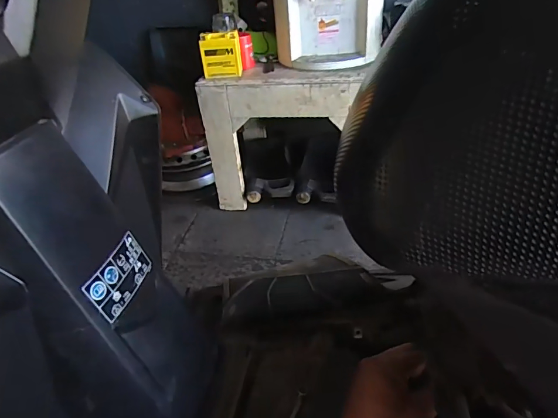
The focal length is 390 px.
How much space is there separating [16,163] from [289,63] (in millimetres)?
884

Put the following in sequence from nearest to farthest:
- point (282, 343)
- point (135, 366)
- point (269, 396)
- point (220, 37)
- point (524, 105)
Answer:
point (524, 105) < point (135, 366) < point (269, 396) < point (282, 343) < point (220, 37)

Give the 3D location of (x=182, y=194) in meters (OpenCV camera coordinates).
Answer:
(-0.324, -0.048, 1.321)

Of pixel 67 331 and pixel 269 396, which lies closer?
pixel 67 331

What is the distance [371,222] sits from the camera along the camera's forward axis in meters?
0.206

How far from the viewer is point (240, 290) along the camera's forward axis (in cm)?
54.3

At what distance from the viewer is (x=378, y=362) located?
361 mm

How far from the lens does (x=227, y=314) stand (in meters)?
0.530

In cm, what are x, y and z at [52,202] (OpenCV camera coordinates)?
(-19.1, -0.6, 33.1)

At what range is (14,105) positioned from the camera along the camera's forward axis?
0.289 meters

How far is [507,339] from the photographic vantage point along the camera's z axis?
0.203 metres

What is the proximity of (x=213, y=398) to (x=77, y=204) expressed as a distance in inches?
10.90

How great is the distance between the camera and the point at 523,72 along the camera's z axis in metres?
0.246

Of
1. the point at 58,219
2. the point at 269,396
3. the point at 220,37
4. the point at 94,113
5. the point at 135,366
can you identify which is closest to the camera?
the point at 58,219

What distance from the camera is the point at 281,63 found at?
1089mm

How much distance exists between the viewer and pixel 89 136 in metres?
0.409

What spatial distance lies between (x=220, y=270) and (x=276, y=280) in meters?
0.532

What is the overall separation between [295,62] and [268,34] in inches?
6.53

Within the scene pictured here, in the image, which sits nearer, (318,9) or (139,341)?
(139,341)

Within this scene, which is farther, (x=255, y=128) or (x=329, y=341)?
(x=255, y=128)

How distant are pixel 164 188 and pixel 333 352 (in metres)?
0.895

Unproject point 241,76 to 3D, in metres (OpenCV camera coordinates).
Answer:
(-0.100, -0.354, 1.051)

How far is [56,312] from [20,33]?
0.221 m
